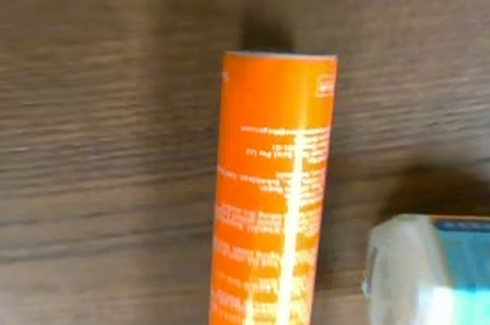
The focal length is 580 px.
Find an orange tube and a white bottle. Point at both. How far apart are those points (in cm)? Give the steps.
Orange tube: pixel (276, 87), depth ~ 12.7 cm
White bottle: pixel (489, 281), depth ~ 13.2 cm
Offset across the image ~ 6.6 cm
Depth offset = 13.2 - 12.7 = 0.5 cm
Straight-line distance = sqrt(offset across the image**2 + depth offset**2) = sqrt(6.6**2 + 0.5**2) = 6.6 cm
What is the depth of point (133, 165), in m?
0.163
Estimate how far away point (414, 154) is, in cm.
16.2
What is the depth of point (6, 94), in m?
0.157
